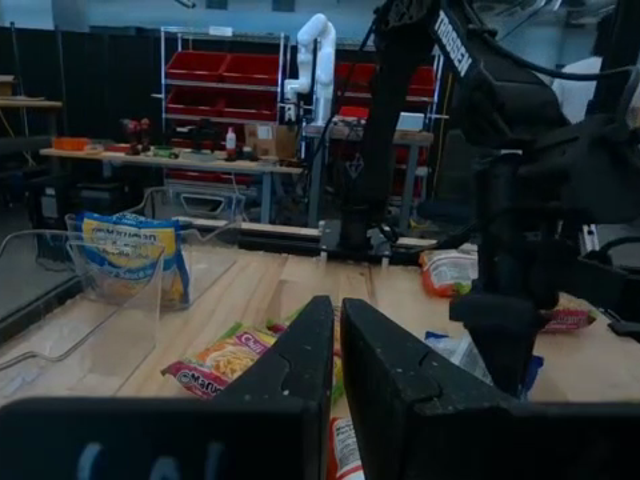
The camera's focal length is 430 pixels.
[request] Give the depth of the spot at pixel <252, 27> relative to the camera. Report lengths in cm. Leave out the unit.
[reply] 417
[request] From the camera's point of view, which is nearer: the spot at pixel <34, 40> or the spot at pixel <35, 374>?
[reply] spot at pixel <35, 374>
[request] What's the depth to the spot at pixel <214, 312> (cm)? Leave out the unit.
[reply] 55
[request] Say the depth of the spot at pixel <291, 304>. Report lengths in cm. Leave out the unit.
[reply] 59
